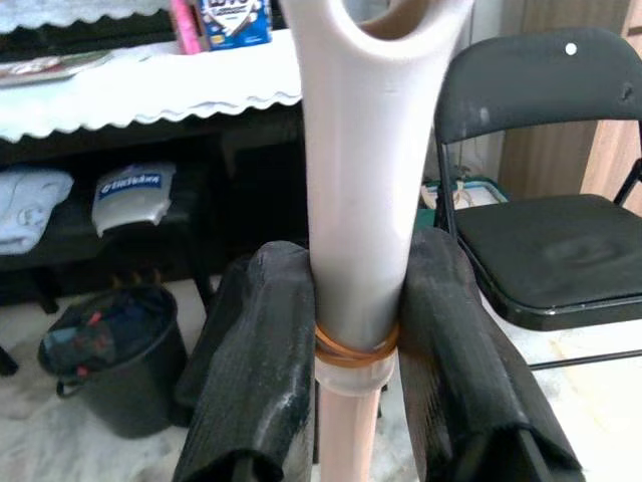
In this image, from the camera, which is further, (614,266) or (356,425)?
(614,266)

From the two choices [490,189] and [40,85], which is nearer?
[40,85]

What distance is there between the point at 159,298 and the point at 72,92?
0.481 metres

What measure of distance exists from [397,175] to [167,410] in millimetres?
1060

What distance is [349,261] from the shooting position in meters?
0.078

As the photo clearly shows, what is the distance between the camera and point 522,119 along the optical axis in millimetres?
817

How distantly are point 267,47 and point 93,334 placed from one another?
721 millimetres

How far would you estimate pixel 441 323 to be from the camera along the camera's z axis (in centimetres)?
6.9

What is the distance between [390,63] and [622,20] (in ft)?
4.081

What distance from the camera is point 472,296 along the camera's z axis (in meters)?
0.075

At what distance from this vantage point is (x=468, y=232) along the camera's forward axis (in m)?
0.852

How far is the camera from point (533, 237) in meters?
0.821

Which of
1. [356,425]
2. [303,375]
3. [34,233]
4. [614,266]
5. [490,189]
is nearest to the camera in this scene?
[303,375]

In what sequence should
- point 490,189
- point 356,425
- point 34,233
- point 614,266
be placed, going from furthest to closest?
point 490,189 > point 34,233 > point 614,266 > point 356,425

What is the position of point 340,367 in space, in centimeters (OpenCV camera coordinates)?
(0.4, 2.9, 9.2)

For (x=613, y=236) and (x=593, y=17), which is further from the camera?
(x=593, y=17)

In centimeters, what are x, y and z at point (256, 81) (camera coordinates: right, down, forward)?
(-14.0, -32.1, 84.5)

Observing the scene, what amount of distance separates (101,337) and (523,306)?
836 millimetres

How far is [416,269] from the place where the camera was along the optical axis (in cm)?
8.4

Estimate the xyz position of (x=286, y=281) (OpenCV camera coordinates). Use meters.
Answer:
(-0.007, 0.008, 0.080)

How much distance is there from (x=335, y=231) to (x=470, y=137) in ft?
2.683

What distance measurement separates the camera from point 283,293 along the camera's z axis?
0.252 feet

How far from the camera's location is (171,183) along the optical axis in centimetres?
98.8
